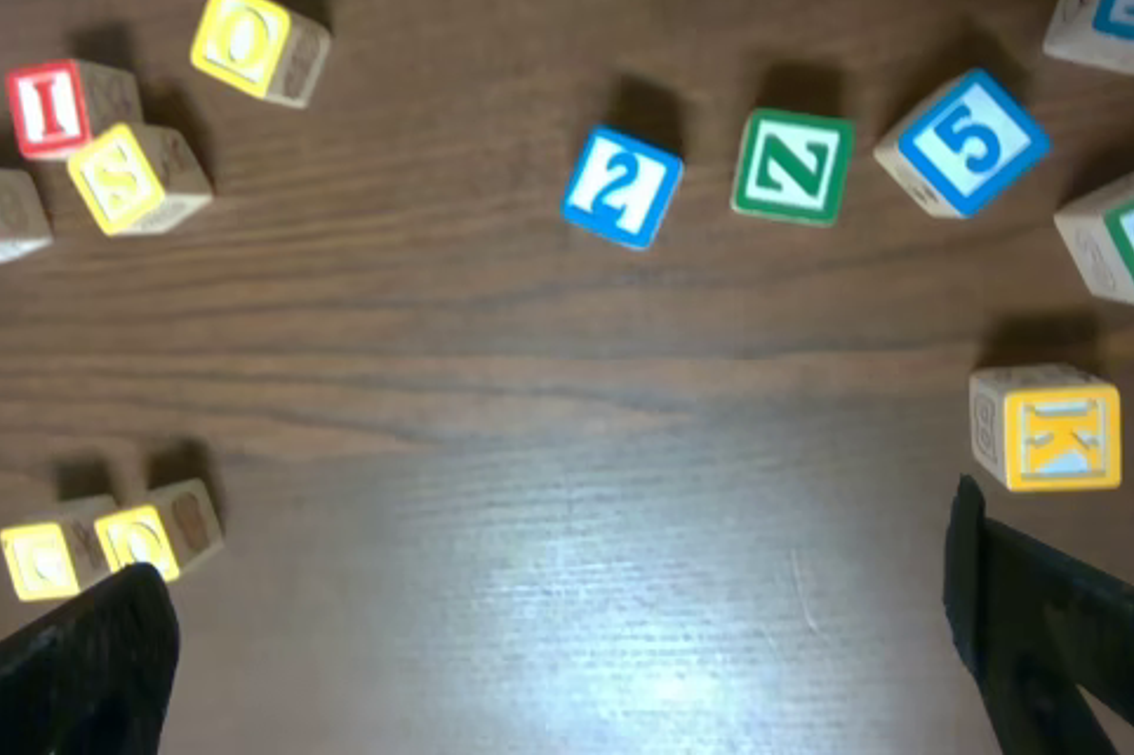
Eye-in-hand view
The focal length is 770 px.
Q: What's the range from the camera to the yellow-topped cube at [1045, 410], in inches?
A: 9 inches.
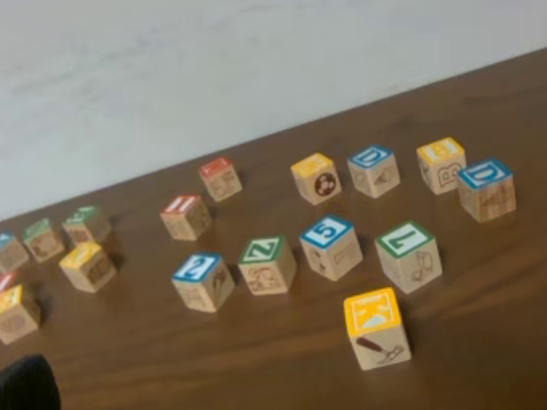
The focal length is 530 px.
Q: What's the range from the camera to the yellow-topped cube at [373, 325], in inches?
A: 11 inches.
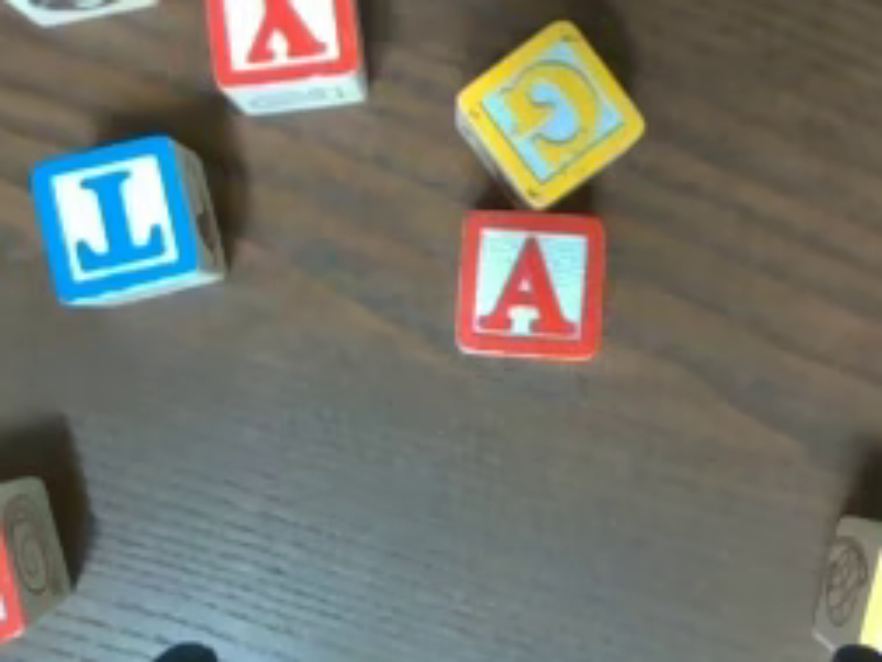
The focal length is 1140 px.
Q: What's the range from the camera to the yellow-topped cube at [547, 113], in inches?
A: 9 inches.
